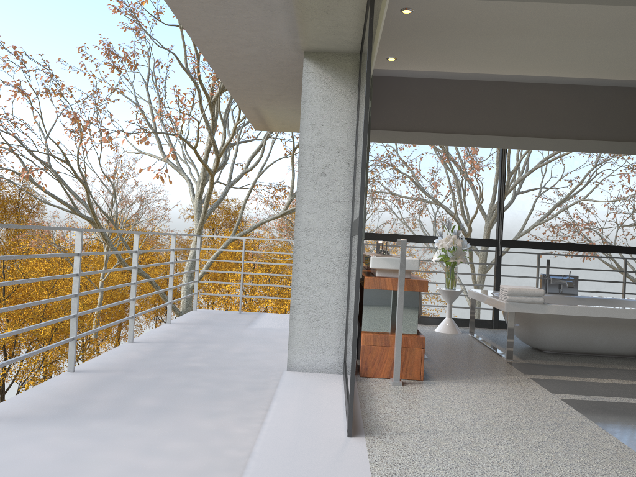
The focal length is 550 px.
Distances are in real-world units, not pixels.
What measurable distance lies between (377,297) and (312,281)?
48 cm

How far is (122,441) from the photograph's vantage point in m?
2.47

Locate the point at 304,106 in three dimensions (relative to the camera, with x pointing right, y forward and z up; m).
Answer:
(-0.10, 3.98, 0.91)

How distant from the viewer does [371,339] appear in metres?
3.89

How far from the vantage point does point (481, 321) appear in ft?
21.9

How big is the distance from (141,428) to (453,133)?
17.1ft

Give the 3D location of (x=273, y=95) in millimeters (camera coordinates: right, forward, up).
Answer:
(-426, 5283, 1315)

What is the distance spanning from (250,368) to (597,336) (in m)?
3.21

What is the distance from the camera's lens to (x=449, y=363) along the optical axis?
454 cm

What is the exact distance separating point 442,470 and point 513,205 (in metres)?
6.45

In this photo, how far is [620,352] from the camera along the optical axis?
16.8 feet

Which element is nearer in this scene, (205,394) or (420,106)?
(205,394)

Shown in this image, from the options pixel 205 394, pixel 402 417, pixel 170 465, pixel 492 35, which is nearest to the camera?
pixel 170 465

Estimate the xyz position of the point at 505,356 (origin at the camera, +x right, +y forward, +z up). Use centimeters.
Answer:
(165, 486, -109)

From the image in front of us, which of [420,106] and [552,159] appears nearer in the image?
[420,106]

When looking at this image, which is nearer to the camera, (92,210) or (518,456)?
(518,456)

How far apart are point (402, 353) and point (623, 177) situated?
6196mm

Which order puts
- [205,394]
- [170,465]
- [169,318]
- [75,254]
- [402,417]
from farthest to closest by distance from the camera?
[169,318] → [75,254] → [205,394] → [402,417] → [170,465]

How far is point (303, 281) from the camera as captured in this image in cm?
396

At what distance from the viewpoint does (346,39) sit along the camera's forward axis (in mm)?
3714

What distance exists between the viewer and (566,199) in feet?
59.6

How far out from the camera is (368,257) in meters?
4.17

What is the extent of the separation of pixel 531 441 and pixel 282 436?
124cm
